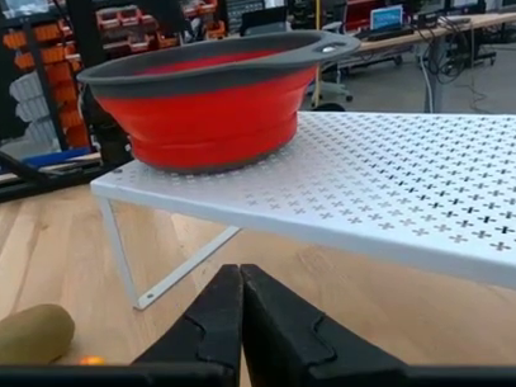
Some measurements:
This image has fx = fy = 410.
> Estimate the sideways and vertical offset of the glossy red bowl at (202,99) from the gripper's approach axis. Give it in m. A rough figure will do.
left by 0.01 meters and up by 0.03 meters
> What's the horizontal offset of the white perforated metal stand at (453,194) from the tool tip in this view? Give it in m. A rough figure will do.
right by 0.13 meters
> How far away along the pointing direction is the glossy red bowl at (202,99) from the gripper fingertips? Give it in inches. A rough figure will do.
7 inches
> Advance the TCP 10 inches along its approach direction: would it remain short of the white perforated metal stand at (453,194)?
nope
